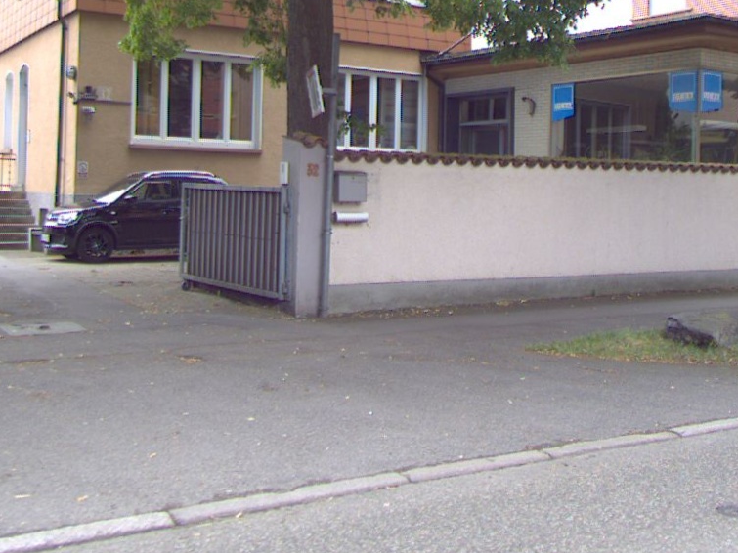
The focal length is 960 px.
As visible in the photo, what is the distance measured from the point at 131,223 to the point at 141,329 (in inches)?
327

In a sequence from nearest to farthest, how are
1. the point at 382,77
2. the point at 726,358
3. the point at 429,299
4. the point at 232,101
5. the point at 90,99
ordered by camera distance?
the point at 726,358, the point at 429,299, the point at 90,99, the point at 232,101, the point at 382,77

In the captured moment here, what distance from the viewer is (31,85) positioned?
20.8 metres

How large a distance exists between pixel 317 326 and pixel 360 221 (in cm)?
186

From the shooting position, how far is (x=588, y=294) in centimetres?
1249

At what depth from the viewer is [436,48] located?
2173 cm

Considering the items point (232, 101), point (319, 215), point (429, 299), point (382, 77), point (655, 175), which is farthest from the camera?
point (382, 77)

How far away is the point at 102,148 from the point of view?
18.5 metres

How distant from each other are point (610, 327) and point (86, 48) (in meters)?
12.4

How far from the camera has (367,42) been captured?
2151 cm

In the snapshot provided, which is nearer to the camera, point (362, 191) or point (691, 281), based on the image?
point (362, 191)

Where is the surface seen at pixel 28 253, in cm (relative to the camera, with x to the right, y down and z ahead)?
(-576, -39, 1618)

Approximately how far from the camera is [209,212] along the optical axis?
38.8 ft

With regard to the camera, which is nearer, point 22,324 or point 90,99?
point 22,324

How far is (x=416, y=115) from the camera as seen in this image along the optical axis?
74.0 ft

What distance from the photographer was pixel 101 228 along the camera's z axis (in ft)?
54.4

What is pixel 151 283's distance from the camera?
12343 mm

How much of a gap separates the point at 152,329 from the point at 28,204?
43.9 feet

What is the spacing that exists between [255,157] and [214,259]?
8.75m

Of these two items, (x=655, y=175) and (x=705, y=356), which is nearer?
(x=705, y=356)

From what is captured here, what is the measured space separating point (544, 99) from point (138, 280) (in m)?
10.5

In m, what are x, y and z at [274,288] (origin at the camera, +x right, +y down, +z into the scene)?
(-1.06, 0.12, 10.73)

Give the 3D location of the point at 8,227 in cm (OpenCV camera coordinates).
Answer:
(-763, -101, 2013)
